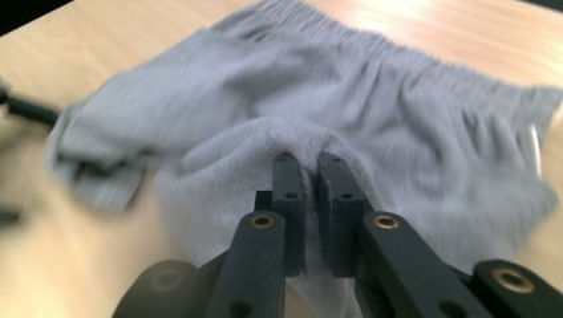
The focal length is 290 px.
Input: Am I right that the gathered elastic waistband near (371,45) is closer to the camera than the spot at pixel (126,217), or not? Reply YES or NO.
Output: NO.
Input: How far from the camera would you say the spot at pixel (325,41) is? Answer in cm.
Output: 26.2 centimeters.
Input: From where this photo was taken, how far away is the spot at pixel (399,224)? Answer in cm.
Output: 7.0 centimeters.
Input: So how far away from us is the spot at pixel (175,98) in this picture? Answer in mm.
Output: 225 millimeters.
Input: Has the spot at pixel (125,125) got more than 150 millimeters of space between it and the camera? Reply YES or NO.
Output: YES.
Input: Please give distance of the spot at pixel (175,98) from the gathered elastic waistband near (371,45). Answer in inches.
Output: 7.1 inches.
